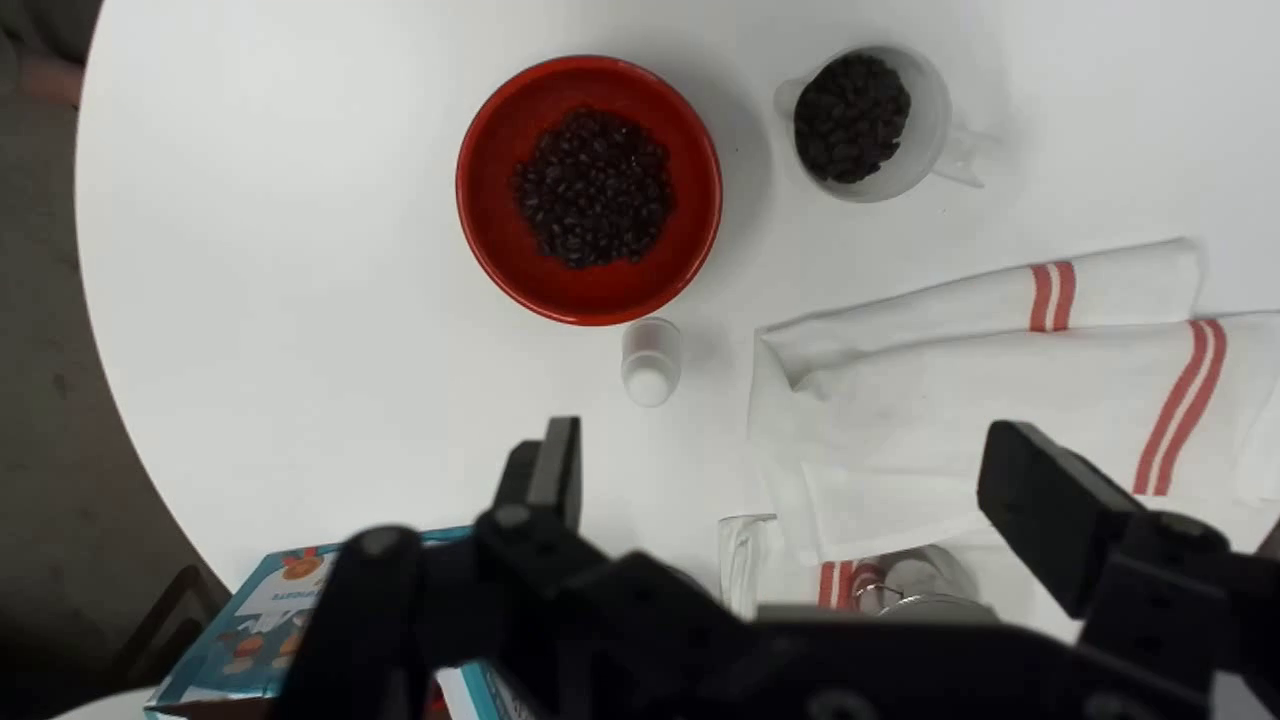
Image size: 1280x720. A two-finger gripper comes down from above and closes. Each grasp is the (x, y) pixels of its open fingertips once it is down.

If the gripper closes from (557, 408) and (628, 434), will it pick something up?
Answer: No

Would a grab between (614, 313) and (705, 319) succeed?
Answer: No

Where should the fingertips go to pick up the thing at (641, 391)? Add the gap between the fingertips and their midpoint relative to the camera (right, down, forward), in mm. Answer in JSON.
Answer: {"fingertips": [[608, 354], [696, 369]], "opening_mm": 60, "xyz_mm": [8, 0, 493]}

